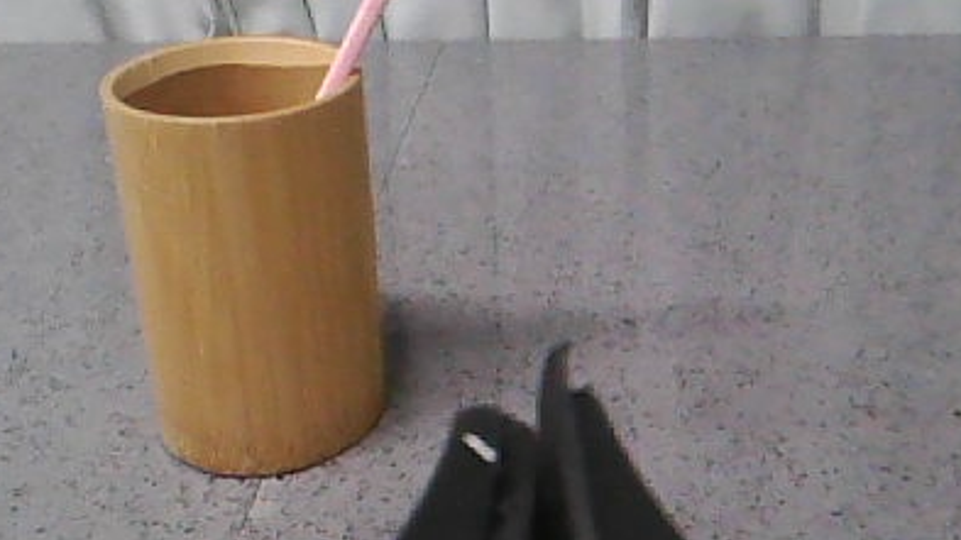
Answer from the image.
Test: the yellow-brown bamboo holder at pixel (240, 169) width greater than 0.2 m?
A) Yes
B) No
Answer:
B) No
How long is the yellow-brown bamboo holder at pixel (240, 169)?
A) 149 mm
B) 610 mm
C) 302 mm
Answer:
A) 149 mm
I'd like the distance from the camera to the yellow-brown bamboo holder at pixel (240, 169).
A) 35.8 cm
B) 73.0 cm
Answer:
A) 35.8 cm
